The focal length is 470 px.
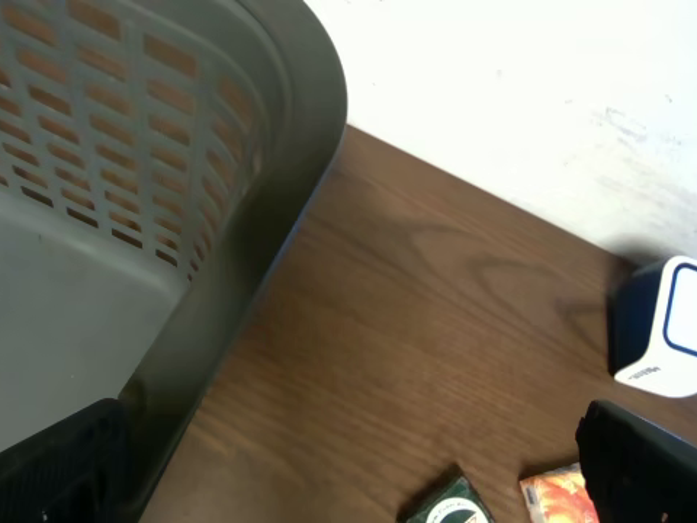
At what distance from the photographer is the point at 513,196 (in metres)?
0.535

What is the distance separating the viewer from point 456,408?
419 millimetres

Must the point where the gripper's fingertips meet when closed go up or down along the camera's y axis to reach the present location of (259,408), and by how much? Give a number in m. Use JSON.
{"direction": "down", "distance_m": 0.083}

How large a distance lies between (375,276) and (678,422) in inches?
13.79

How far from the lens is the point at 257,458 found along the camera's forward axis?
359 millimetres

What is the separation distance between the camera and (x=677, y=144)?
0.416 metres

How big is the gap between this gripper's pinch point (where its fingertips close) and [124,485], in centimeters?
5.0

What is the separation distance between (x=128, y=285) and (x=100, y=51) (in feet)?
0.705

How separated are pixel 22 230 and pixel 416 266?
1.125 feet

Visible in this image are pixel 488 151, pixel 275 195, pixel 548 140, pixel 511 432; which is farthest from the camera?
pixel 488 151

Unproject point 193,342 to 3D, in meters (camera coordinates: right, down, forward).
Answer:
(-0.039, 0.020, 0.118)

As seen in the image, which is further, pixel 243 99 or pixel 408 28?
pixel 408 28

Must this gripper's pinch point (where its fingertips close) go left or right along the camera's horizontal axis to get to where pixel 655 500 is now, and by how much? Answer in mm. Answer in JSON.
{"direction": "right", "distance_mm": 47}

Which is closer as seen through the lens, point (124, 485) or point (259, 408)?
point (124, 485)

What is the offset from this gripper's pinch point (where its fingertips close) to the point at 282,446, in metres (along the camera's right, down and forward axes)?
(-0.050, 0.111, 0.272)

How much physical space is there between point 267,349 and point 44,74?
24.7cm

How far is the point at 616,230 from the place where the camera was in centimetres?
52.7

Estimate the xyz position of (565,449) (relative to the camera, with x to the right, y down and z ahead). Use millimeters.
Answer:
(201, 174, 433)

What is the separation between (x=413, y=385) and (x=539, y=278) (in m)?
0.196

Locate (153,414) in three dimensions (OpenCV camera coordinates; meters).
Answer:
(-0.045, 0.035, 0.108)

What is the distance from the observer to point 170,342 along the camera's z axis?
11.6 centimetres

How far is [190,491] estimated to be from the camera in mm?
337

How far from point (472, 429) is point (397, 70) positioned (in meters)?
0.339

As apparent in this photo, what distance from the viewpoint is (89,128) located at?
26.0cm

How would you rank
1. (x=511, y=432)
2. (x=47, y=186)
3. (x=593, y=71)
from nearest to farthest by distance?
(x=47, y=186)
(x=593, y=71)
(x=511, y=432)

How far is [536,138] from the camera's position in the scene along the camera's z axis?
461mm

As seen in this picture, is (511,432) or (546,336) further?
(546,336)
